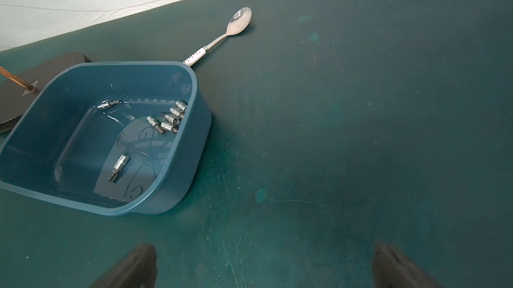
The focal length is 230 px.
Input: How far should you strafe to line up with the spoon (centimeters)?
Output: left 2.9 cm
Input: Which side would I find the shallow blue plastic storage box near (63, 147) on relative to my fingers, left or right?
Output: left
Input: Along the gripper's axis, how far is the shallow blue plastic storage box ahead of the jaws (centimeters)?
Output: approx. 21.9 cm
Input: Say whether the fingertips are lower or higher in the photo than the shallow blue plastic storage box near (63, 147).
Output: lower
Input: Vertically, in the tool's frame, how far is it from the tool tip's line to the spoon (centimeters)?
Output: up 7.4 cm
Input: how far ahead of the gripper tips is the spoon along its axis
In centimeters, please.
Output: approx. 34.5 cm
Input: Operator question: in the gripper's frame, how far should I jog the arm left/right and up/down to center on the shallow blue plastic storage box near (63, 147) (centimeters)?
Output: left 28.3 cm / down 7.9 cm
